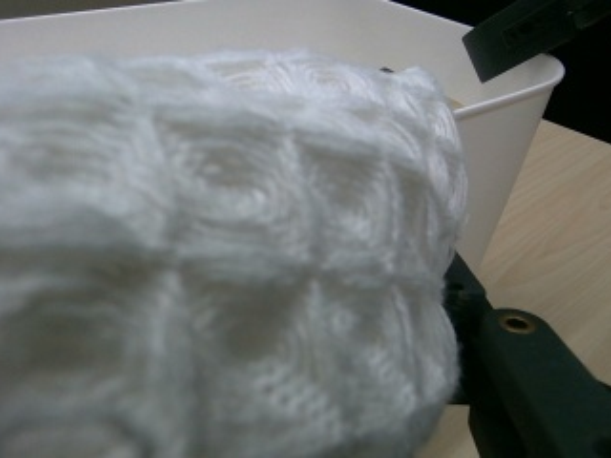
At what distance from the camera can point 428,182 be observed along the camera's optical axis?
70 mm

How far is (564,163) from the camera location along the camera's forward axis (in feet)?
1.27

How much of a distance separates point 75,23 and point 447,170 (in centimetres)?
22.0

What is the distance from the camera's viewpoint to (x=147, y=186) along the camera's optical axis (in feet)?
0.17

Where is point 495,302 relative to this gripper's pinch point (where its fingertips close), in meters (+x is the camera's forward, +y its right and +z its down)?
(0.144, 0.103, 0.040)

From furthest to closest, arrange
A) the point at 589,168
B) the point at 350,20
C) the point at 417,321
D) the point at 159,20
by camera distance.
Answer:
the point at 589,168, the point at 350,20, the point at 159,20, the point at 417,321

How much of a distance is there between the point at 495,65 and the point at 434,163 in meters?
0.13

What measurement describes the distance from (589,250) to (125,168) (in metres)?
0.34

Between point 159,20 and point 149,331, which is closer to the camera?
point 149,331

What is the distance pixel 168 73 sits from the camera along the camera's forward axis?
59mm

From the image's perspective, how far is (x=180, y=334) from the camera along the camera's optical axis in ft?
0.16

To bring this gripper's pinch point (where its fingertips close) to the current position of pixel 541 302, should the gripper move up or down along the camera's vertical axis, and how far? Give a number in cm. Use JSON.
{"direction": "down", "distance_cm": 4.0}

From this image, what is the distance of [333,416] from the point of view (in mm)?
55

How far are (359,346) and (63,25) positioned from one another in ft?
0.77

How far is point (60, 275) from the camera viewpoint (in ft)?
0.15

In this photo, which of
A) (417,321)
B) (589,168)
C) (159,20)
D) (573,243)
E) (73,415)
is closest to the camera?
(73,415)

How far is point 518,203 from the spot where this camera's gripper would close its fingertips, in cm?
28.1

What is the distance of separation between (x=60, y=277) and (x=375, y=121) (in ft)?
0.16

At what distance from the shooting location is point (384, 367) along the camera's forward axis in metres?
0.06

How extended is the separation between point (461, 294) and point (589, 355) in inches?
7.83

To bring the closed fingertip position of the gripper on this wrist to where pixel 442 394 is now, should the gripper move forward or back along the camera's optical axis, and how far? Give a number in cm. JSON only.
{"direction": "back", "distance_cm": 4.5}

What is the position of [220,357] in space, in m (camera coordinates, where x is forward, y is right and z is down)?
(0.051, -0.010, 0.016)

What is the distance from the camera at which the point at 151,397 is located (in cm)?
4.7

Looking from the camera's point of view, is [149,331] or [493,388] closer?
[149,331]

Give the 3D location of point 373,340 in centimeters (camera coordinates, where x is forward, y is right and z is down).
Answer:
(6.0, 1.0, 1.6)

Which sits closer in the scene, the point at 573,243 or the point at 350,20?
the point at 350,20

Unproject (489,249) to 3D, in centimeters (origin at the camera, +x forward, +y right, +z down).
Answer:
(29.5, 13.6, 1.5)
